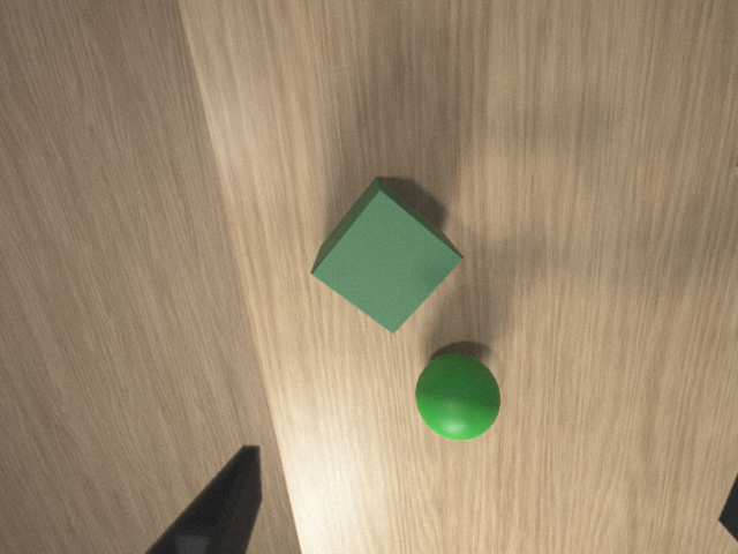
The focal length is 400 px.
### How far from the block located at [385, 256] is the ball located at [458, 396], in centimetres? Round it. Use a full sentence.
Measured in 3D, the distance from the ball located at [458, 396] to the block located at [385, 256] is 11 centimetres.

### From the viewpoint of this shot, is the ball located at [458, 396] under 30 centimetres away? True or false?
true

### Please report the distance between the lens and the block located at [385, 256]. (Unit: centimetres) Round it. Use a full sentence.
The block located at [385, 256] appears at a camera distance of 22 centimetres.

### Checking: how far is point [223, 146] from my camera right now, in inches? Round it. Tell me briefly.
The camera is separated from point [223, 146] by 10 inches.

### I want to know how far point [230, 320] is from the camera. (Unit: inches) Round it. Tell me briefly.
Looking through the camera, point [230, 320] is about 49 inches away.

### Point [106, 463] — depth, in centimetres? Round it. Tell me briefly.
Point [106, 463] sits 141 centimetres from the camera.

